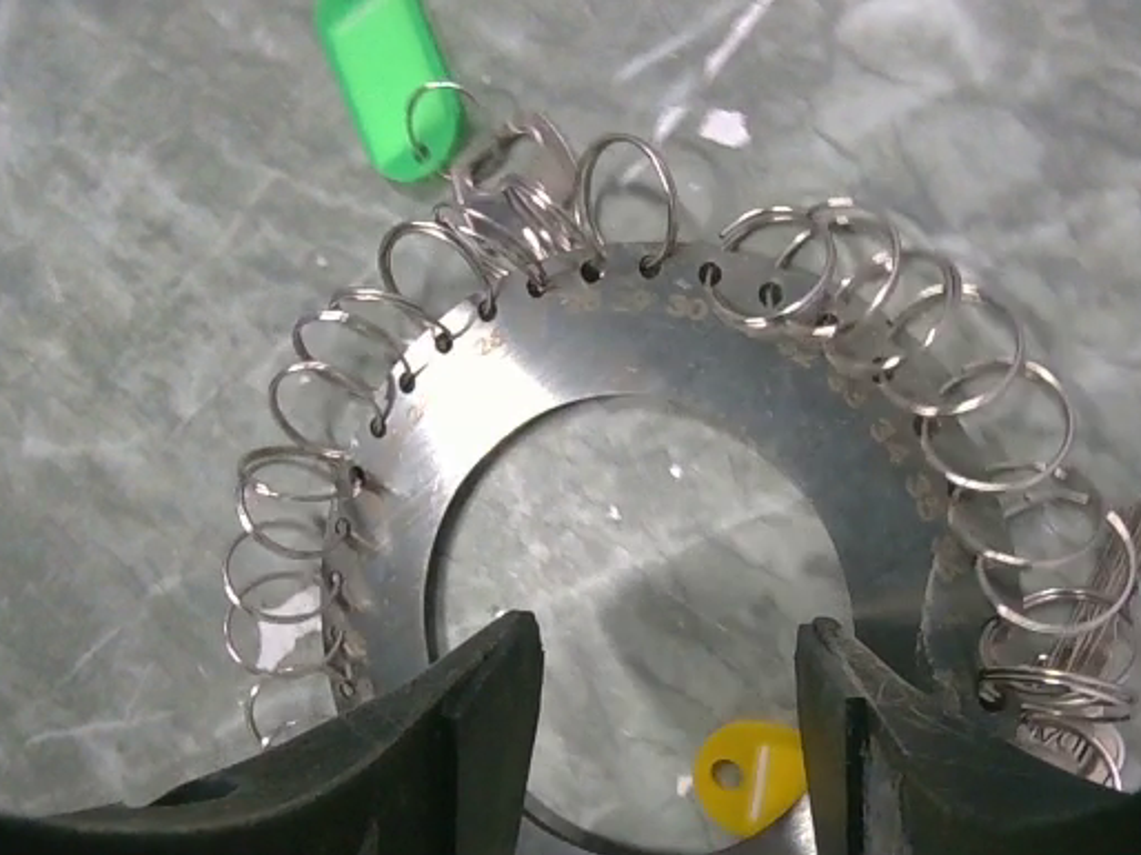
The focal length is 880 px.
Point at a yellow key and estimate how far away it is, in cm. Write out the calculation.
Pixel: (746, 776)
Endpoints: (727, 724), (774, 817)
Apparent size = sqrt((774 - 727)^2 + (817 - 724)^2) = 104 px
Physical size: about 1.9 cm
Distance = focal length * physical size / apparent size = 880 * 1.9 / 104 = 16.1 cm
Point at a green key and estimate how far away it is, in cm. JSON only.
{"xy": [378, 43], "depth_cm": 16.8}
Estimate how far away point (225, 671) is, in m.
0.198
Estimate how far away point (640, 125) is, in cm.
15.6
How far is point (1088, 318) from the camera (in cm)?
13.5
